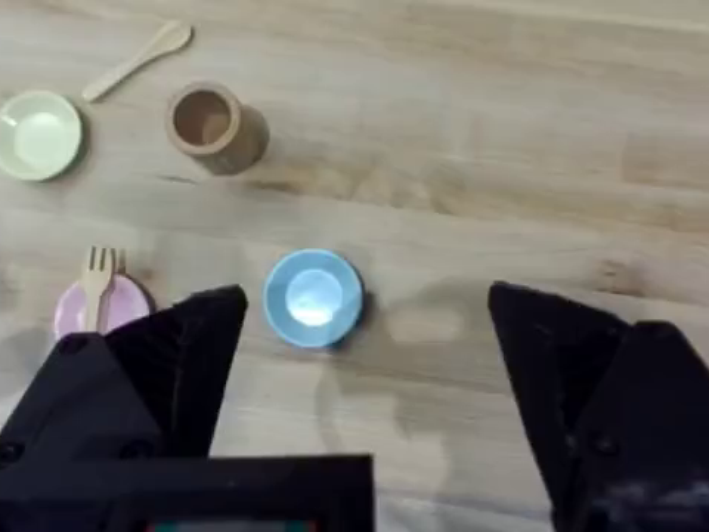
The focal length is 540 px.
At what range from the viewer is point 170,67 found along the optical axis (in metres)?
0.468

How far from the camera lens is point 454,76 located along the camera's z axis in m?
0.449

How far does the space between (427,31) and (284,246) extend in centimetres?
21.9

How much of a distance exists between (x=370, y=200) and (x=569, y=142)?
0.169 meters

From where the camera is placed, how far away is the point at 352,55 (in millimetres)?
457

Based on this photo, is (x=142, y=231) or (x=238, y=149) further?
(x=142, y=231)

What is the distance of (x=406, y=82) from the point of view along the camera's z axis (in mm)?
451

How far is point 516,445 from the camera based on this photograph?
41.5cm

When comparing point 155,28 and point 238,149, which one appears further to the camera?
point 155,28

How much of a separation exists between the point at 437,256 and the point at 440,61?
16.6cm

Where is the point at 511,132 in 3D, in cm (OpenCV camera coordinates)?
(12.9, -11.0, 44.0)

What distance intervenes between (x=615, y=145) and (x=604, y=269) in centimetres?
10.2

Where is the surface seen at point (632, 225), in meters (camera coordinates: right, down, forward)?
(0.221, -0.032, 0.425)

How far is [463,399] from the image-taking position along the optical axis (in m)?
0.422

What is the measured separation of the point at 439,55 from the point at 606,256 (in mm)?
214

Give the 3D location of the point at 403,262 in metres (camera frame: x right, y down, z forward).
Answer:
(0.040, -0.003, 0.435)

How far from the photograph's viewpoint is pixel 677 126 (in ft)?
1.412

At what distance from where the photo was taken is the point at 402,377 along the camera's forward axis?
1.400ft

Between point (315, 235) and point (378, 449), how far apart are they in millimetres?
177

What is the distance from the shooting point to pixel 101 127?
46.7 centimetres

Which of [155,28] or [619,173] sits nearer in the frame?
[619,173]
